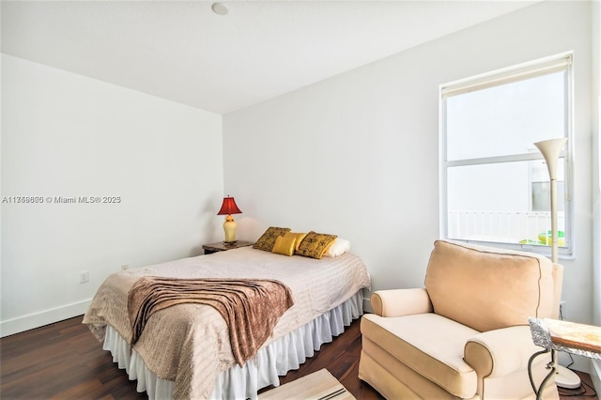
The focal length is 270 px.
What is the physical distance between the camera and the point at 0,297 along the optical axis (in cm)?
241

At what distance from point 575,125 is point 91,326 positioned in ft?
12.6

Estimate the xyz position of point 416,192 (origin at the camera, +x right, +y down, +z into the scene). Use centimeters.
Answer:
(107, -7, 246)

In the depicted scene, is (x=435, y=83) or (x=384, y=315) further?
(x=435, y=83)

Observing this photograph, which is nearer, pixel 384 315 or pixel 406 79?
pixel 384 315

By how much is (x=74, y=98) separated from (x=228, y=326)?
297 cm

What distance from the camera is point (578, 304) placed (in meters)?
1.80

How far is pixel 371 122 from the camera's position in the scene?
273 centimetres

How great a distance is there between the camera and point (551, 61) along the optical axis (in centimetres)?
196

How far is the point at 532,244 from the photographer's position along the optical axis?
2.05 metres

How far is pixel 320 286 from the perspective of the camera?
2.16 meters

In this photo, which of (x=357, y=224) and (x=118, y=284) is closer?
(x=118, y=284)

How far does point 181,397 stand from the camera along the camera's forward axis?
126 cm

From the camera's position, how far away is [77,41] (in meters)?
2.22

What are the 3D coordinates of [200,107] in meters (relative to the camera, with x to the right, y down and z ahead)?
(-1.45, -1.34, 3.87)

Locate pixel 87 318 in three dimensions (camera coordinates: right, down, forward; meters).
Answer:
(-1.66, 0.93, 2.08)

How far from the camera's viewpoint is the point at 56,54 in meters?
2.43

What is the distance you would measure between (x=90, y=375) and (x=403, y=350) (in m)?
2.12

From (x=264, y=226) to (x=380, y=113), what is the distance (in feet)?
6.84

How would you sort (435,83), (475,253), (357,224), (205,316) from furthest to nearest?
(357,224) > (435,83) > (475,253) > (205,316)

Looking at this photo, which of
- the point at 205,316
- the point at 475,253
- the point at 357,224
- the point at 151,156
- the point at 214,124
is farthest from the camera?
the point at 214,124

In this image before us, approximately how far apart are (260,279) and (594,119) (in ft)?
8.06

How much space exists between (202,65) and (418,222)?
2.57 meters
